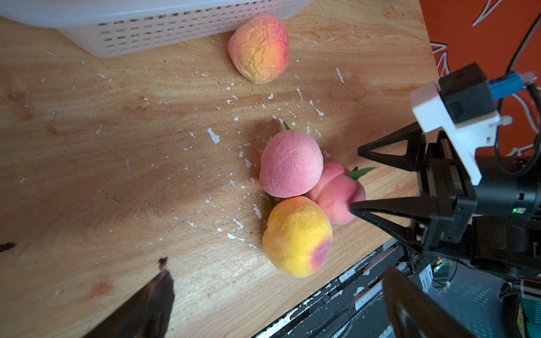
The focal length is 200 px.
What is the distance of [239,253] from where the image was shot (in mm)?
244

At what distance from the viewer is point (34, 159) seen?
0.174 m

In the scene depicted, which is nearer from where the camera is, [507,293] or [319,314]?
[319,314]

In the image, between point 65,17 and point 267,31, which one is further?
point 267,31

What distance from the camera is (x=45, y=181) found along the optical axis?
0.175 metres

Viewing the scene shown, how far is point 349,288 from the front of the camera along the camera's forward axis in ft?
1.044

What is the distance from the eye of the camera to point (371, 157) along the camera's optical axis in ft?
0.979

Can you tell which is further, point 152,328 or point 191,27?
point 191,27

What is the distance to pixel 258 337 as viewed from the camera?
0.801 ft

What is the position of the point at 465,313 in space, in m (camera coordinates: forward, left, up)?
(0.460, -0.448, -0.311)

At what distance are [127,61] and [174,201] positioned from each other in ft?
0.489

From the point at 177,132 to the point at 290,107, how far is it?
16.2 centimetres

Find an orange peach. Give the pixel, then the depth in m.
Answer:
(259, 48), 0.219 m

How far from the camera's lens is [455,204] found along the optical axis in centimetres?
18.8

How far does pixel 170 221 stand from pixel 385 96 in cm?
44.4

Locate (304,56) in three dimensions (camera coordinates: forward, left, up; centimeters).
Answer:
(32.6, -5.6, 17.2)

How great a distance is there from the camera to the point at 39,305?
16.6cm

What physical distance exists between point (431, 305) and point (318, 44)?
0.368 m
